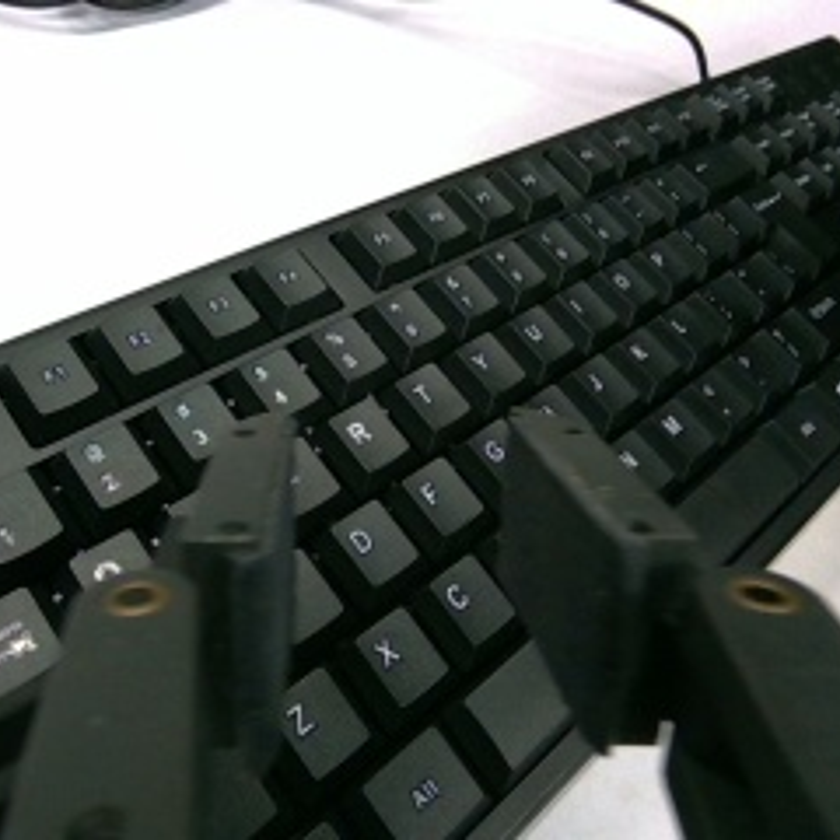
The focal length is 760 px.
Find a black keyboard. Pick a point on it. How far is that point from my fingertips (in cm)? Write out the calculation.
Where the fingertips would meet: at (404, 470), depth ≈ 11.4 cm
Black keyboard: at (708, 278), depth ≈ 22.1 cm
Forward = object depth - fingertip depth = 22.1 - 11.4 = 10.7 cm
Right of the fingertips ≈ 9.8 cm
Down from the fingertips ≈ -4.9 cm
Straight-line distance = √(forward² + right² + down²) = √(10.7² + 9.8² + (-4.9)²) = 15.3 cm
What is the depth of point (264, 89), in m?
0.24
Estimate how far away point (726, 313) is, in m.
0.21
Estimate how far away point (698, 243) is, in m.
0.22
